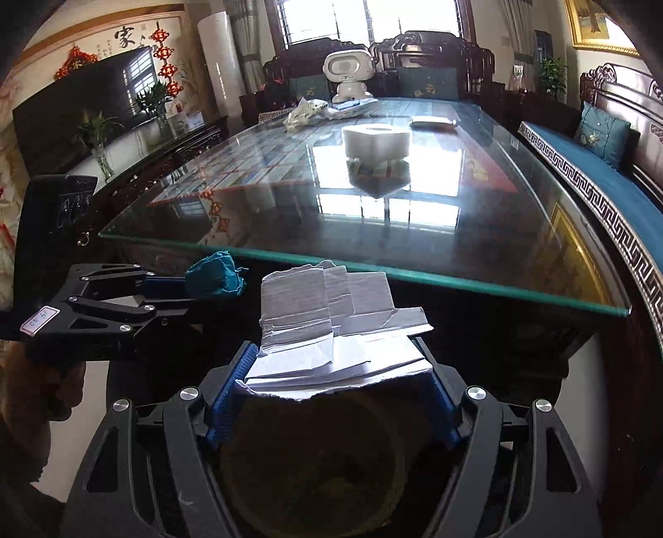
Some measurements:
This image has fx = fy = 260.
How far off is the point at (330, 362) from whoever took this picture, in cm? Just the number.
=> 9.4
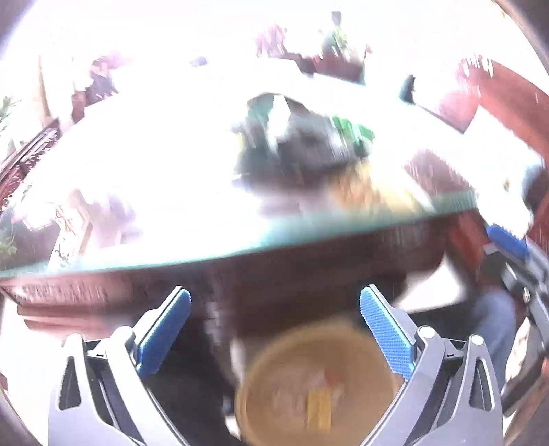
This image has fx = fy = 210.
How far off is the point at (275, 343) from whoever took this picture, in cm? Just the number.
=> 31.0
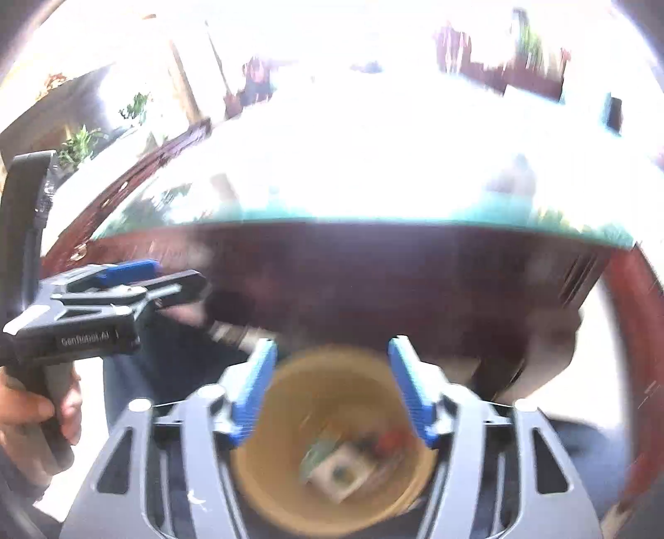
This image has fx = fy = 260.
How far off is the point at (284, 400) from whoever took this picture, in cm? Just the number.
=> 39.8
